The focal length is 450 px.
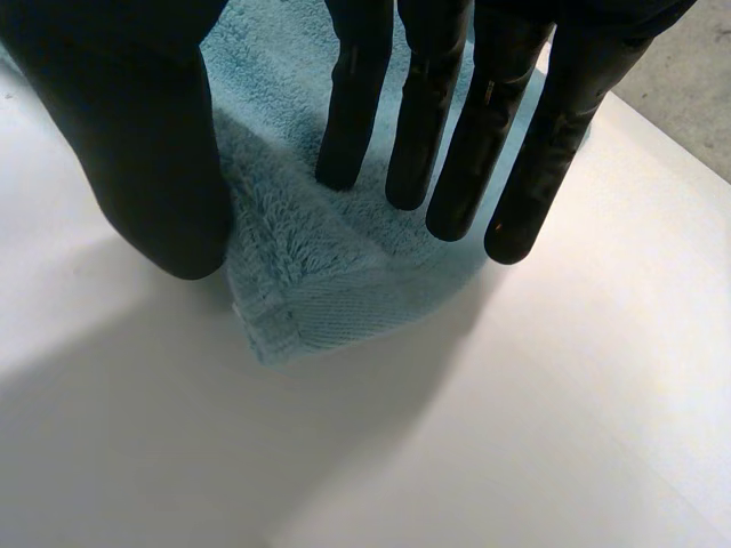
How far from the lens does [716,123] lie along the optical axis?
0.523 metres

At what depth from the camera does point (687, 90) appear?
1.725 feet

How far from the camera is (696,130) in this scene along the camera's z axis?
0.536 metres

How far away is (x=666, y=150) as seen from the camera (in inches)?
19.40

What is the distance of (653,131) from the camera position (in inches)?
20.66
